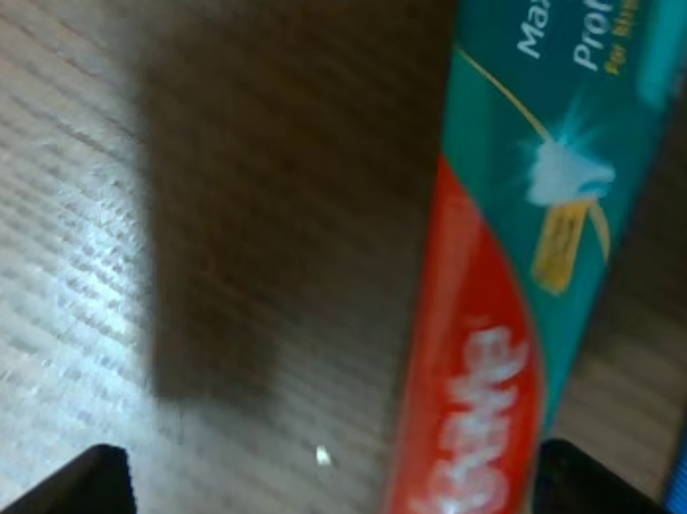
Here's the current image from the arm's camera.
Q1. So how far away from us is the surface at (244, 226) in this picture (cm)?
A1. The camera is 9.6 cm from the surface at (244, 226).

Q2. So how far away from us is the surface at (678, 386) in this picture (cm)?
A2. The camera is 10.9 cm from the surface at (678, 386).

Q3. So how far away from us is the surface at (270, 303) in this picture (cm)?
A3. The camera is 10.1 cm from the surface at (270, 303).

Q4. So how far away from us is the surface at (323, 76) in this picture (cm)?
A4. The camera is 8.8 cm from the surface at (323, 76).

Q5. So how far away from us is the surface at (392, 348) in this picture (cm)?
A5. The camera is 10.5 cm from the surface at (392, 348).

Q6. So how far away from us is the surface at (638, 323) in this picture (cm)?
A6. The camera is 10.4 cm from the surface at (638, 323).

